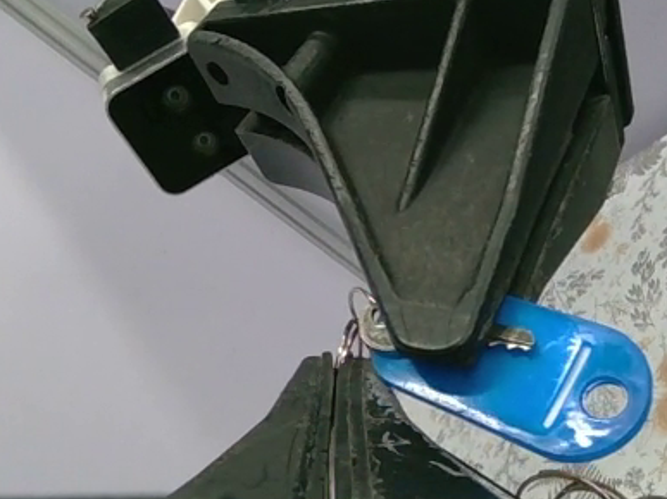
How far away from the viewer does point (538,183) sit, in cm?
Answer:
12.7 centimetres.
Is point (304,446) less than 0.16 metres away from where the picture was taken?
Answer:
Yes.
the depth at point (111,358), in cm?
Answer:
83.8 centimetres.
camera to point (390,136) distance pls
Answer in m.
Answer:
0.150 metres.
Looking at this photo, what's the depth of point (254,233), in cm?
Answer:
103.3 centimetres.
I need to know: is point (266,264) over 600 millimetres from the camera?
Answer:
Yes.
